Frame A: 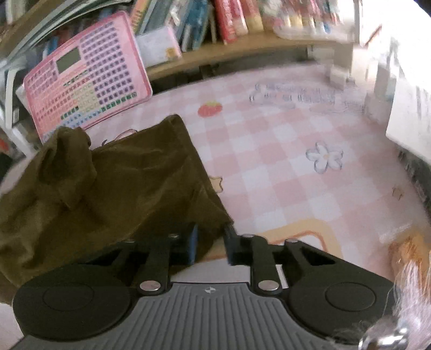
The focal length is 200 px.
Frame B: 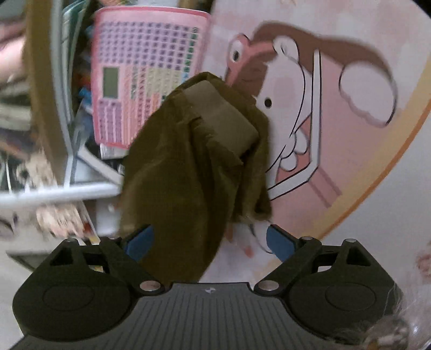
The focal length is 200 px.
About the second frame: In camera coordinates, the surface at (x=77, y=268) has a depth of 5.6 cm.
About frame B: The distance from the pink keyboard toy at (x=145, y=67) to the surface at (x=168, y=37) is 6.8 cm.
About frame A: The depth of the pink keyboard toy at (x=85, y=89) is 32.9 cm.
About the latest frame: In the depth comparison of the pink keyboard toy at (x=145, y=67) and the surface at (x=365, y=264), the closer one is the surface at (x=365, y=264).
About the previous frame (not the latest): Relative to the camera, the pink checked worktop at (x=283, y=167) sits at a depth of 19.2 cm.
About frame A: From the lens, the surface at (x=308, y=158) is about 18.9 cm away.
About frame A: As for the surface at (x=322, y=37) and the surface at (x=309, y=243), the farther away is the surface at (x=322, y=37).
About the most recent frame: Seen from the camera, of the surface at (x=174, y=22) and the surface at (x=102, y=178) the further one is the surface at (x=102, y=178).
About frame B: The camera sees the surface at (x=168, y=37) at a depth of 26.5 cm.
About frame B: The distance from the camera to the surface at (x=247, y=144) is 18.0 cm.
